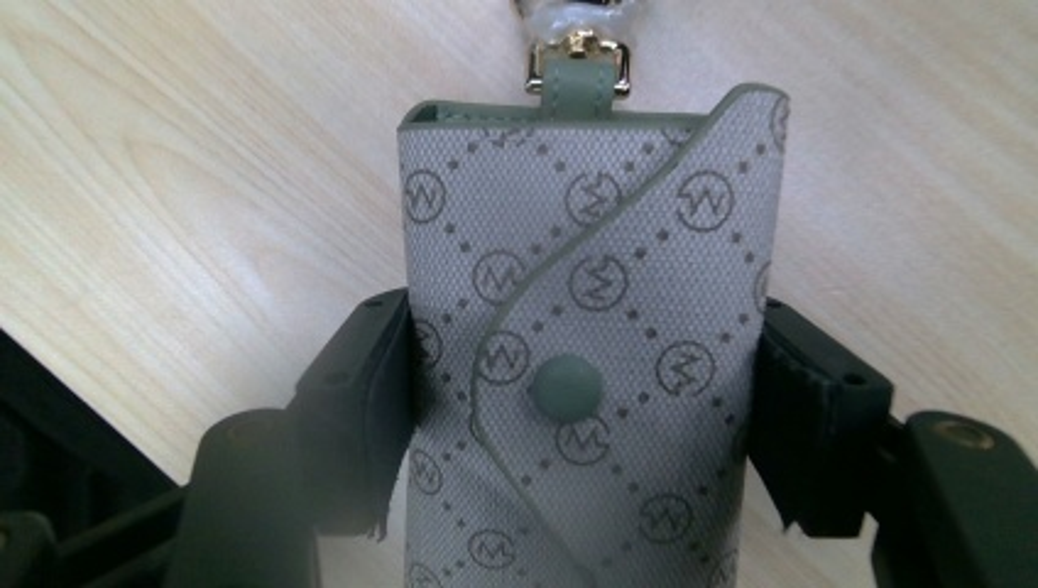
If the camera's axes are x right, y down, z forward, what are the coordinates of the grey patterned key pouch relative to the camera, in mm?
(10, -7, 74)
Compute the position of the green snap button relative to the camera in mm. Axis convention: x right, y down, z forward.
(7, 14, 77)
